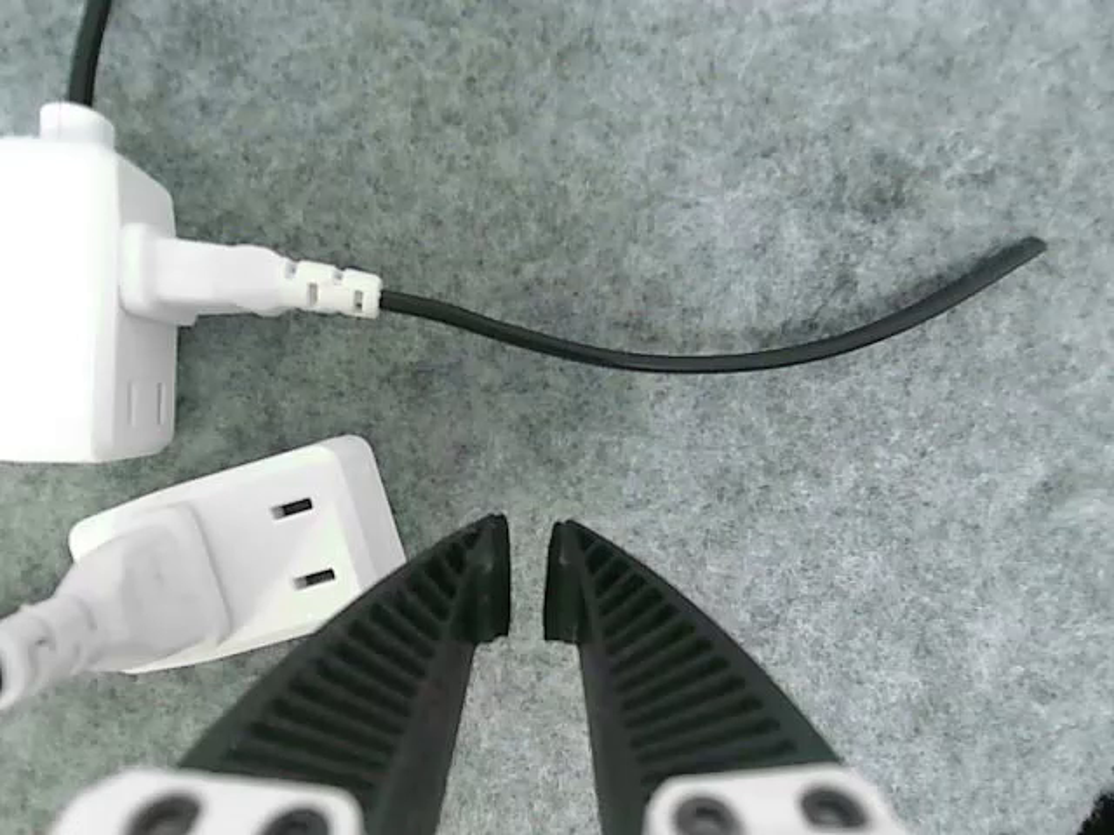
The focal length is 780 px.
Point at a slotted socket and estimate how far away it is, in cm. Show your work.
Position in the image: (263, 531)
Endpoints: (214, 473), (266, 646)
Apparent size = √((266 - 214)² + (646 - 473)²) = 181 px
True size ≈ 3.0 cm
Depth = focal length × true size / apparent size = 780 × 3.0 / 181 = 12.9 cm
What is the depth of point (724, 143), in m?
0.149
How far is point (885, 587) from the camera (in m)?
0.155
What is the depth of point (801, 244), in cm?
15.1
